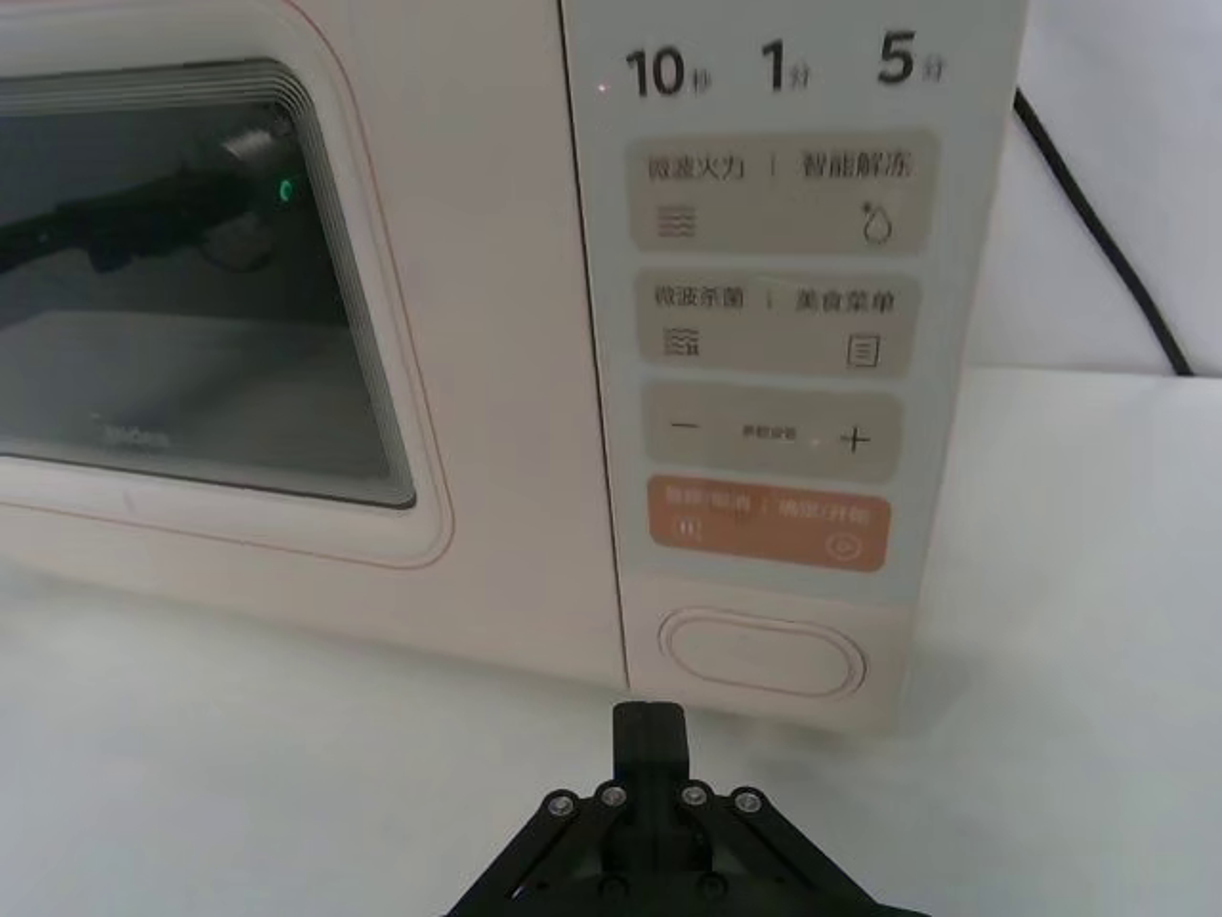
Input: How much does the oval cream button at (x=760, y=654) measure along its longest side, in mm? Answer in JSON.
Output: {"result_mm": 57}
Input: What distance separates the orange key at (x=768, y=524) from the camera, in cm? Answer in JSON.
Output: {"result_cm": 18.8}
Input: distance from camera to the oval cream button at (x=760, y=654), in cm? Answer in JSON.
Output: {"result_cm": 21.2}
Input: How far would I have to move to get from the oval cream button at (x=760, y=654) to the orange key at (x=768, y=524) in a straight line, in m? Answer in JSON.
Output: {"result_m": 0.045}
